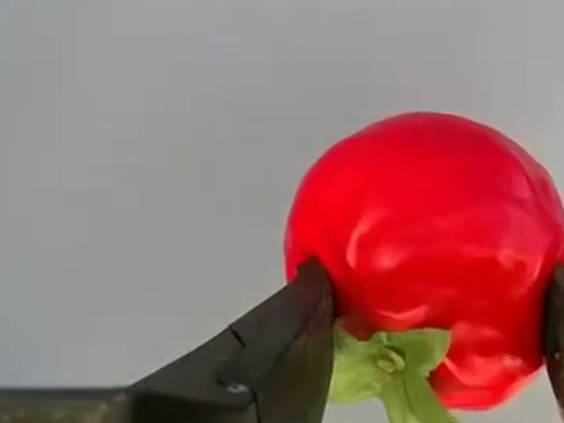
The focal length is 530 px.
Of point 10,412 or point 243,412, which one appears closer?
point 10,412

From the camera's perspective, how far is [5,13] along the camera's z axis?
182 mm

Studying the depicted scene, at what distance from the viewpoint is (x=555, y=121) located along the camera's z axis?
197 millimetres

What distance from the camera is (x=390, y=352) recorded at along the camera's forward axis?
0.303 feet

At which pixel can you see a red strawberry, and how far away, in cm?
(432, 255), 8.7 cm

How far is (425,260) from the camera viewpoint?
3.43 inches

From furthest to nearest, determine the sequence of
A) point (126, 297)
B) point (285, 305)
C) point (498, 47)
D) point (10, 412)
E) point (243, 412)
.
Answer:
1. point (126, 297)
2. point (498, 47)
3. point (285, 305)
4. point (243, 412)
5. point (10, 412)

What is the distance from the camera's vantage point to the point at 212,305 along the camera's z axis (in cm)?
21.7

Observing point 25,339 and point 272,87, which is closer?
point 272,87

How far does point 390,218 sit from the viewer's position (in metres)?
0.09

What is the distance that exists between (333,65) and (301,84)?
0.01 m

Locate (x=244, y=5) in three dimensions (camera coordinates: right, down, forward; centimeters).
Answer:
(-1.2, -7.0, 18.2)

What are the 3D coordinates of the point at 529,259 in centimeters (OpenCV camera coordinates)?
(4.2, 0.8, 8.5)

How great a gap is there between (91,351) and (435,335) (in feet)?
0.55

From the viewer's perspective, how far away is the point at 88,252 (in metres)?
0.21

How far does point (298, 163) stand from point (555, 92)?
107mm

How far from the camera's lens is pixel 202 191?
7.95 inches

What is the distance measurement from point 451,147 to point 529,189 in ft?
0.05
